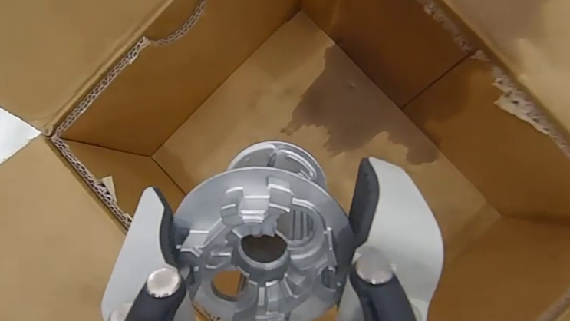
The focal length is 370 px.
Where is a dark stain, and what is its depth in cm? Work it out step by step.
Position in the image: (328, 106)
Opposite edges: (307, 89), (436, 159)
Apparent size = √((436 − 307)² + (159 − 89)²) = 147 px
Real size ≈ 14.7 cm
Depth = focal length × real size ÷ apparent size = 370 × 14.7 ÷ 147 = 37.0 cm
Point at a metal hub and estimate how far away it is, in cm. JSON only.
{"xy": [267, 219], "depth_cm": 10.3}
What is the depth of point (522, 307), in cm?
23.0
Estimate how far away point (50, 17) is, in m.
0.204
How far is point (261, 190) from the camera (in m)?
0.107
